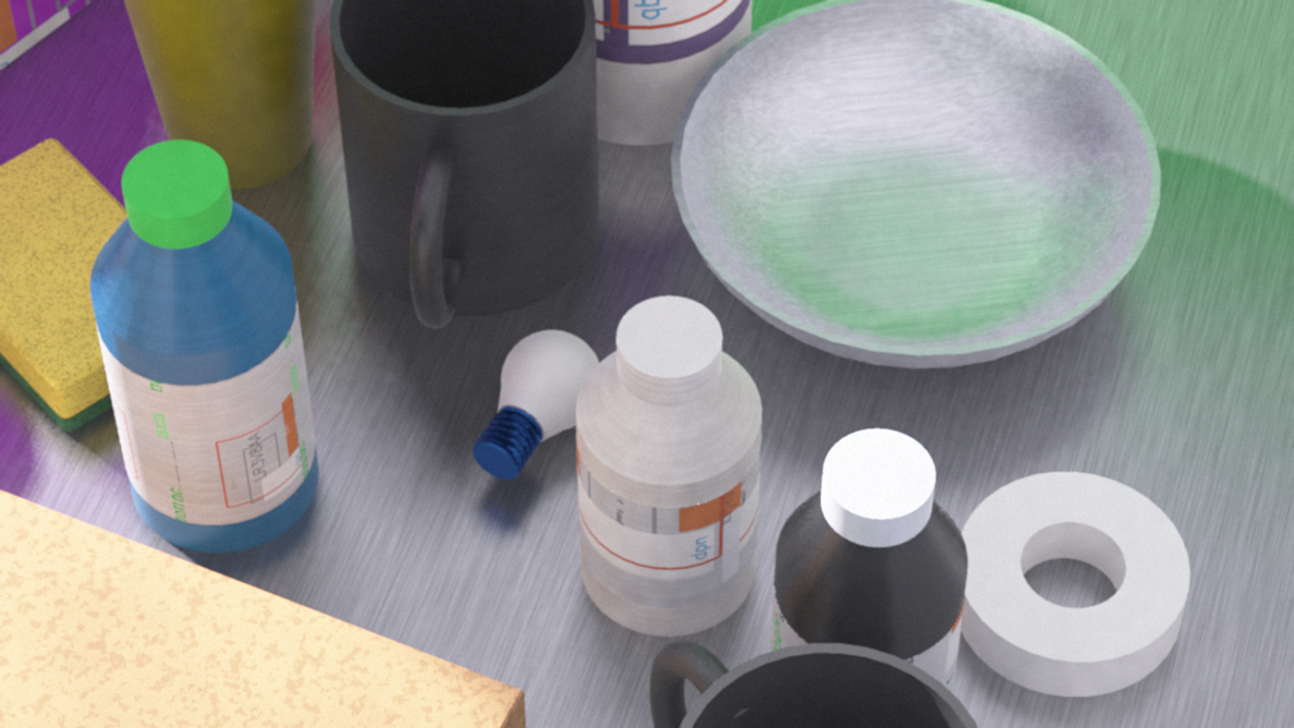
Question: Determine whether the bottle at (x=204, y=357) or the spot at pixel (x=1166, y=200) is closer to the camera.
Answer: The bottle at (x=204, y=357).

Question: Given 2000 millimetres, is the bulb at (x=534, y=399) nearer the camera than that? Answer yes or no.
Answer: Yes.

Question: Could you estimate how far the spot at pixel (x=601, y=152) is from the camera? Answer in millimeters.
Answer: 1138 millimetres.

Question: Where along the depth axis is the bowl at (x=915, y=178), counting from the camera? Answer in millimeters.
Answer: 1125 millimetres.

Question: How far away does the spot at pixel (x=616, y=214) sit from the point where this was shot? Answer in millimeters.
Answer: 1121 millimetres.

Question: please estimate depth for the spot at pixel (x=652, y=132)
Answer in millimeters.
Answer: 1136 millimetres.

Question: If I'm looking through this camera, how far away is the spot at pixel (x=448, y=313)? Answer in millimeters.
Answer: 1051 millimetres.

